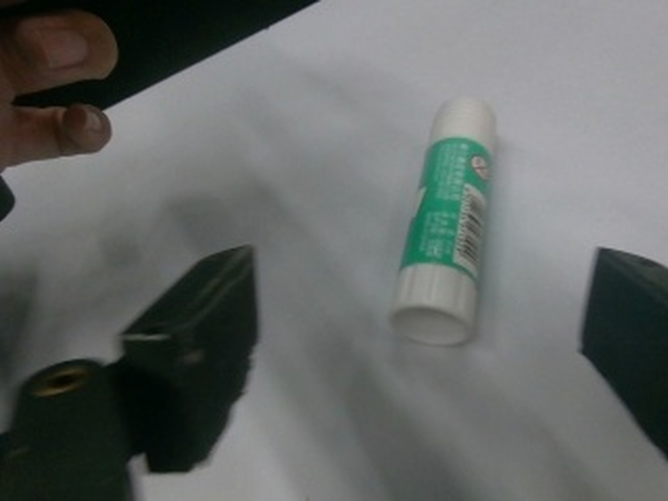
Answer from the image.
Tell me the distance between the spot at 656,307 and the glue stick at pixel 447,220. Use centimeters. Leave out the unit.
7.7
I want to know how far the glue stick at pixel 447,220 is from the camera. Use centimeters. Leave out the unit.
14.0
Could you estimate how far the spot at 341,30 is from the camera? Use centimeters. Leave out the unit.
29.1
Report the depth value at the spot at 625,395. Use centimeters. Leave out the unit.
7.5
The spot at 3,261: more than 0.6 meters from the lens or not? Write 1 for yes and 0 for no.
0
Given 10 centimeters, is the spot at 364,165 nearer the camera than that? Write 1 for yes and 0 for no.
0
